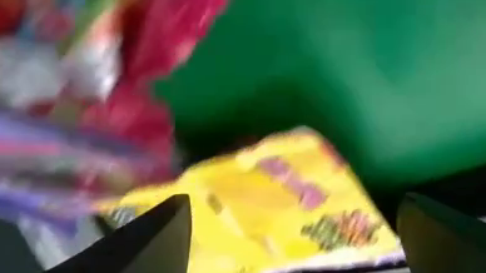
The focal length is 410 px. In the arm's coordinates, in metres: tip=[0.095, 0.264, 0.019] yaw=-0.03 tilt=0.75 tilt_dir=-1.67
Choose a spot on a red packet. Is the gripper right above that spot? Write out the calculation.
Red packet: at (43, 16)
Spot straight below the gripper: (302, 197)
Offset right in the image ≈ -0.046 m
Offset up in the image ≈ 0.057 m
Image right, in the arm's axes = (cos(yaw), sin(yaw)) = (cos(-0.03), sin(-0.03)) = (1.000, -0.030)
Image up, in the arm's axes = (-sin(yaw), cos(yaw)) = (0.030, 1.000)
Move = offset right × image right + offset up × image up = -0.046 × (1.000, -0.030) + 0.057 × (0.030, 1.000) = (-0.044, 0.058) m
Goal = tip + move = (0.095, 0.264) + (-0.044, 0.058) = (0.051, 0.322) m
Distance to move = √((-0.044)² + 0.058²) = 0.073 m
Lined up (within 0.02 m)? 0.073 ≥ 0.02, so no
